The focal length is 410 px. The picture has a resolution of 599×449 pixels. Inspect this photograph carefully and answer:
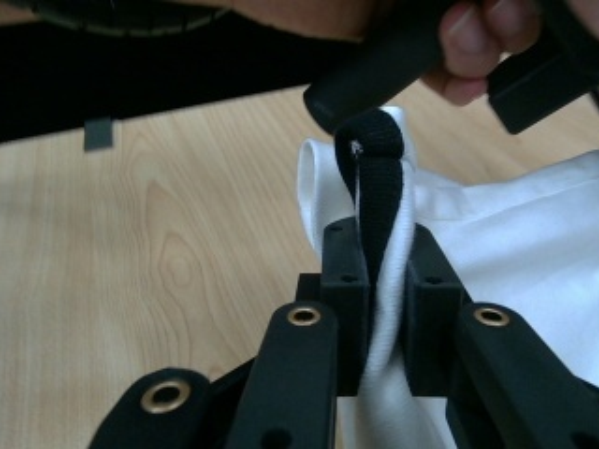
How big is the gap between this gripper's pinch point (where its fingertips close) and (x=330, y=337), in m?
0.050

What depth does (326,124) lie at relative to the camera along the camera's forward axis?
15.8 cm

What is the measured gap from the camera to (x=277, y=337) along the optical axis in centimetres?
6.5

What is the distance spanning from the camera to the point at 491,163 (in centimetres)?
30.3

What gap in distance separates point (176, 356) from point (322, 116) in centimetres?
13.0

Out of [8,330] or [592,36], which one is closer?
[592,36]

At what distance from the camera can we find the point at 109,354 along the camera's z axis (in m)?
0.201

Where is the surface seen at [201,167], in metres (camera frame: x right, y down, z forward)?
(-0.072, -0.042, 0.308)

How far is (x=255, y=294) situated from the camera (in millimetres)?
223

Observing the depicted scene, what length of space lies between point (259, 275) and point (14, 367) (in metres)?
0.120

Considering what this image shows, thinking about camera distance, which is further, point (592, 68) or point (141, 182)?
point (141, 182)

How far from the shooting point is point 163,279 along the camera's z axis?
0.762 feet

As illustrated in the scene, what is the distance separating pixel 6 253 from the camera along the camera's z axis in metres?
0.252

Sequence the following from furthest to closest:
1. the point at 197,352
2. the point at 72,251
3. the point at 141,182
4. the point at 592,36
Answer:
the point at 141,182, the point at 72,251, the point at 197,352, the point at 592,36

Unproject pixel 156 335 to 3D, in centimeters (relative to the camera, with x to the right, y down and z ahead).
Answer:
(-7.0, 5.5, 20.6)

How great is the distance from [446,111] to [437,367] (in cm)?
33.2

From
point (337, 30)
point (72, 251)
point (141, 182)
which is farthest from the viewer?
point (141, 182)

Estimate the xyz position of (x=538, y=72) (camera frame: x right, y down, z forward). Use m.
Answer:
(0.077, -0.050, 0.125)

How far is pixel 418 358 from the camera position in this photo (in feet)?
0.255

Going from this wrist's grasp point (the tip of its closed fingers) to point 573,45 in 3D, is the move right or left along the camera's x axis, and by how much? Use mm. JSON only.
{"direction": "right", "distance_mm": 56}

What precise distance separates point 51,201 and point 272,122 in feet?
0.570

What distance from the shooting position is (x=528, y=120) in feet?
0.438

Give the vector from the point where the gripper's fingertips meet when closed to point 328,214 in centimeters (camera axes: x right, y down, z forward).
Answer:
(-0.8, -1.0, 3.4)

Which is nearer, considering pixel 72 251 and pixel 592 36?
pixel 592 36

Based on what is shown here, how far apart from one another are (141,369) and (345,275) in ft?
0.499

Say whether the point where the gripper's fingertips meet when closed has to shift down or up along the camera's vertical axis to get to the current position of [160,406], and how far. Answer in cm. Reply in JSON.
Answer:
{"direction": "down", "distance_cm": 1.7}

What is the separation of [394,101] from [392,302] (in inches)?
12.92
